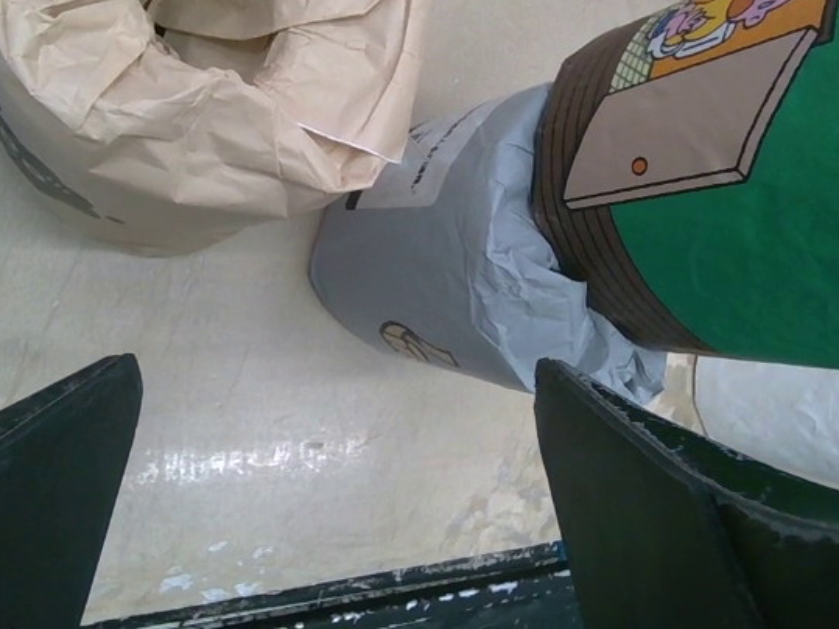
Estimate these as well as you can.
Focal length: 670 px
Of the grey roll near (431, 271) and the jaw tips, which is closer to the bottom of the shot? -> the jaw tips
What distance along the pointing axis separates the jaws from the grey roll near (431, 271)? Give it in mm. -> 64 mm
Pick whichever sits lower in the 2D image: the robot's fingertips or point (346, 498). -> point (346, 498)
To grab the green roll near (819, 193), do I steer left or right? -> right
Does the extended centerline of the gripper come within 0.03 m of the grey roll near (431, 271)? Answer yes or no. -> no
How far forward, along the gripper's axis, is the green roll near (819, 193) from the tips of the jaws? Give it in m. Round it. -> 0.02 m
